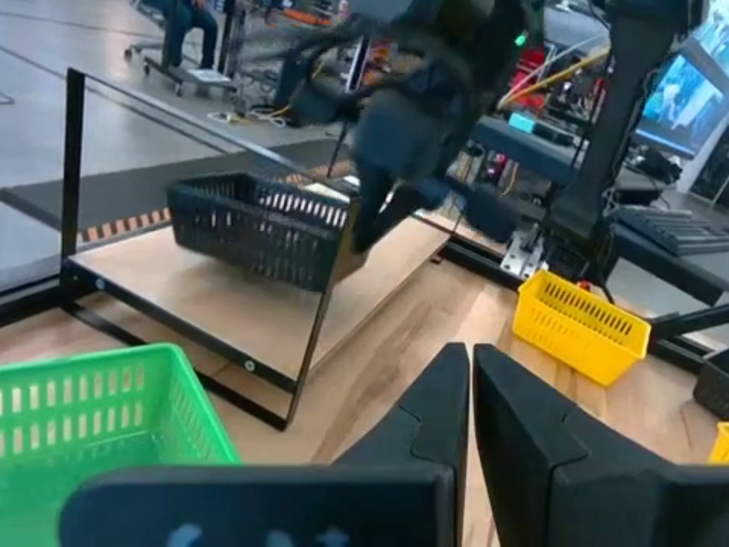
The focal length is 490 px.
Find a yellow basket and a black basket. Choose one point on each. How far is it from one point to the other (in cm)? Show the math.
Yellow basket: pixel (579, 327), depth ≈ 53.3 cm
Black basket: pixel (251, 221), depth ≈ 35.6 cm
Offset across the image ≈ 30.8 cm
Depth offset = 53.3 - 35.6 = 17.7 cm
Distance = sqrt(offset across the image^2 + depth offset^2) = sqrt(30.8^2 + 17.7^2) = 35.5 cm
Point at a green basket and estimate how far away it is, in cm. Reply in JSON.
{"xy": [59, 420], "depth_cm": 26.8}
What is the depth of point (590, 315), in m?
0.628
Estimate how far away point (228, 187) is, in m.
0.440
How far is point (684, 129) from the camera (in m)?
1.298
